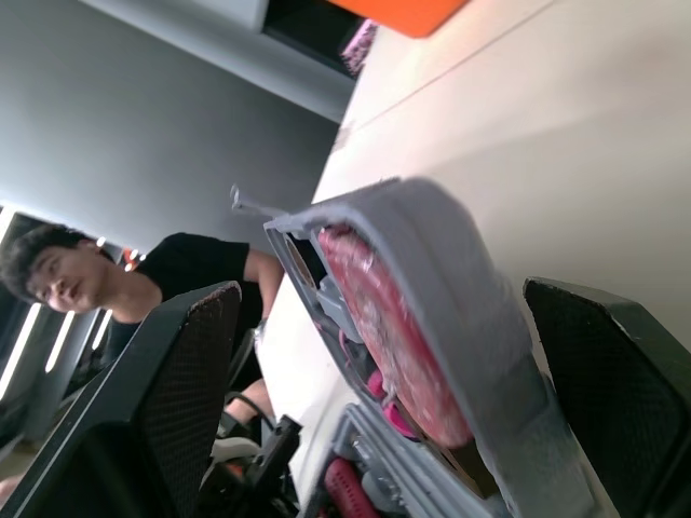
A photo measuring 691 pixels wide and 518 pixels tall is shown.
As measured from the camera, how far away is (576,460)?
8.4 centimetres

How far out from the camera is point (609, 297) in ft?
0.241

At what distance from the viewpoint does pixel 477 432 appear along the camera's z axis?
74 millimetres

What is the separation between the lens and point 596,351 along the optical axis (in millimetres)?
71

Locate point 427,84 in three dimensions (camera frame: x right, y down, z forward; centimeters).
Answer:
(8.0, -17.4, 42.4)

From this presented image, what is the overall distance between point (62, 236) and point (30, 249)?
6.4 centimetres

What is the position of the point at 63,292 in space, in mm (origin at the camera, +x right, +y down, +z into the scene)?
(-617, 77, 908)

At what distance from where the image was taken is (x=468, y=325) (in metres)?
0.073

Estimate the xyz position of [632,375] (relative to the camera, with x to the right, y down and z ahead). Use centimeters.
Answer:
(4.3, 1.8, 6.3)

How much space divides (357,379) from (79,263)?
0.908 meters

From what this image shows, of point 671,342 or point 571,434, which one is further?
point 571,434

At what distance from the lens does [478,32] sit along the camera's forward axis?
0.340 metres

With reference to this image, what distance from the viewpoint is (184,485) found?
0.066 m

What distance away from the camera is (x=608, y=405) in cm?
6.8

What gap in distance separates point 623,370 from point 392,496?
0.193m

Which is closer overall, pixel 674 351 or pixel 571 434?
pixel 674 351

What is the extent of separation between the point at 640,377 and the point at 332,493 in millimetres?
246

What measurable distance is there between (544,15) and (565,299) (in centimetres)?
25.0

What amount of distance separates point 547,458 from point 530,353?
0.021m

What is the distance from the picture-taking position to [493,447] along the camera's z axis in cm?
7.4

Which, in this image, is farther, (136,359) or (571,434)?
(571,434)
